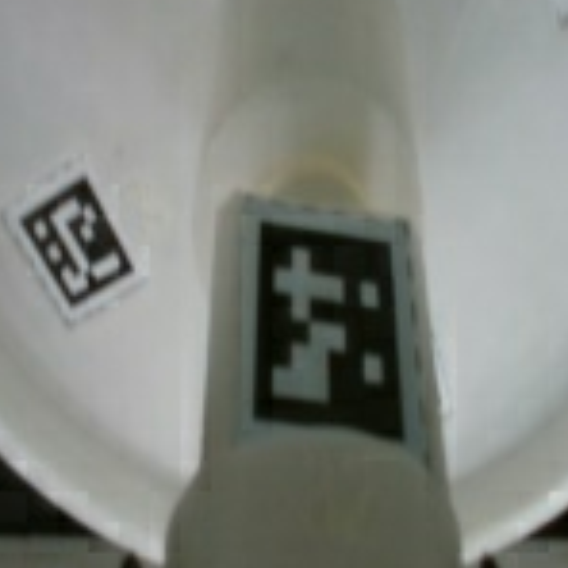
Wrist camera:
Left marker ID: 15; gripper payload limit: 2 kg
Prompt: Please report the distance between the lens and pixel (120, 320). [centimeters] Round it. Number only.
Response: 17

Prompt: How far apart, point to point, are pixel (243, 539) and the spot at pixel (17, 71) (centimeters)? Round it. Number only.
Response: 9

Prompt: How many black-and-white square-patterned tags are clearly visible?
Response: Two tags

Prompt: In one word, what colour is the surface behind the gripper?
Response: White

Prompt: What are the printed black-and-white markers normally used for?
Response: Tracking position with a camera

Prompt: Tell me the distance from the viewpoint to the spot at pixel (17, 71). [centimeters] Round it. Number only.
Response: 13

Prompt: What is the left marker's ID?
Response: 15

